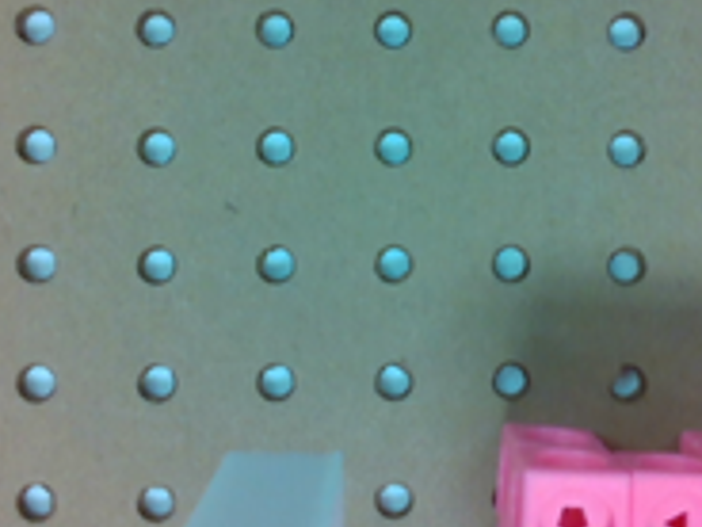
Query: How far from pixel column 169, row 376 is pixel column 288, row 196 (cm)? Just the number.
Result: 4.6
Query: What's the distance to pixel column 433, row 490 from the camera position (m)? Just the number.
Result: 0.255
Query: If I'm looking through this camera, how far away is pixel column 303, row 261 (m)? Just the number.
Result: 0.251
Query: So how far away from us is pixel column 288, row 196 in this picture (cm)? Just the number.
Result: 25.0
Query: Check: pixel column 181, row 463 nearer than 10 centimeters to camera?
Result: no
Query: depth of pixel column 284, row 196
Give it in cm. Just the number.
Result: 25.0
